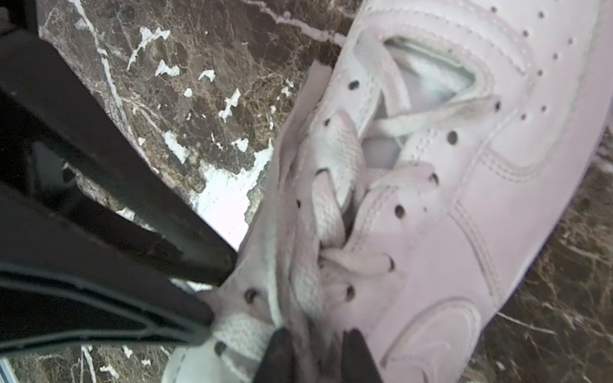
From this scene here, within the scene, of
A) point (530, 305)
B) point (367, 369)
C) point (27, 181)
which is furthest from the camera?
point (530, 305)

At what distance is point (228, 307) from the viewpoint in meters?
0.102

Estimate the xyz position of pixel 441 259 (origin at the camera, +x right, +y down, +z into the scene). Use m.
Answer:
(0.041, 0.019, 0.113)

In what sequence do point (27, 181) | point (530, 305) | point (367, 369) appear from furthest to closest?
point (530, 305) → point (27, 181) → point (367, 369)

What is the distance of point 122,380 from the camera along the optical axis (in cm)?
28.9

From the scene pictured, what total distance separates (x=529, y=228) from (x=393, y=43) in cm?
7.4

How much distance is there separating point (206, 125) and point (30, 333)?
0.148m

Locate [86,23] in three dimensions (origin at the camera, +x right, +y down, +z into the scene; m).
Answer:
(-0.166, -0.119, 0.267)

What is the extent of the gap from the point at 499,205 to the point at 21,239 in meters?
0.123

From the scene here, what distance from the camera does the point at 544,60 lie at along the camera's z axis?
0.101 m

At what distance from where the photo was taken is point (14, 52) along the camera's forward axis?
90 millimetres

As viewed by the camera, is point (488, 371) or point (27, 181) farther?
point (488, 371)

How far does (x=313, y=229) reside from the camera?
0.332ft

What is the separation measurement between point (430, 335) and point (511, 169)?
0.053 meters

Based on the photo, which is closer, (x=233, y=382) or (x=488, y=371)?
(x=233, y=382)

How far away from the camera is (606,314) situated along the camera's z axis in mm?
151

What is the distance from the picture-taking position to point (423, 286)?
111mm

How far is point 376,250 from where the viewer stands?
0.104 m

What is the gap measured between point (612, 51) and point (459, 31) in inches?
2.17

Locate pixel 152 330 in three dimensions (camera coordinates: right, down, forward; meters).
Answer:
(-0.038, 0.032, 0.097)

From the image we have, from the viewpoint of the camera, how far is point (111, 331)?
0.098 metres

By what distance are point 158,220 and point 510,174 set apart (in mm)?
104
